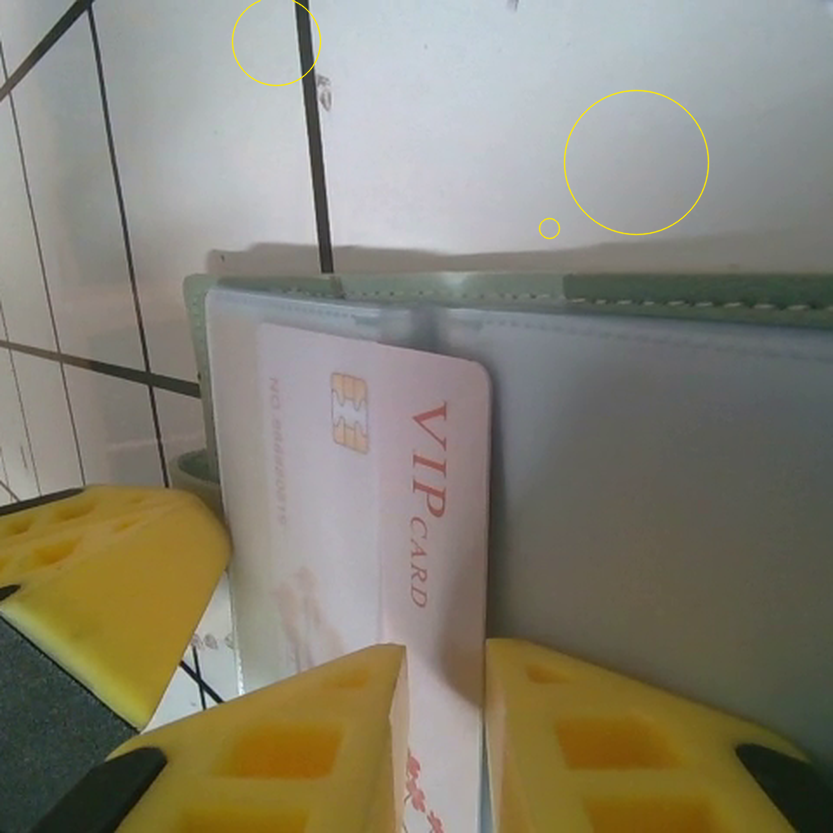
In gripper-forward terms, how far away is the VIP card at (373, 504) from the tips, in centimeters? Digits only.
1.7
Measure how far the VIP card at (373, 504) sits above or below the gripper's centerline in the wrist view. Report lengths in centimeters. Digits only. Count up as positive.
+1.7
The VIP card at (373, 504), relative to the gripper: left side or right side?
left
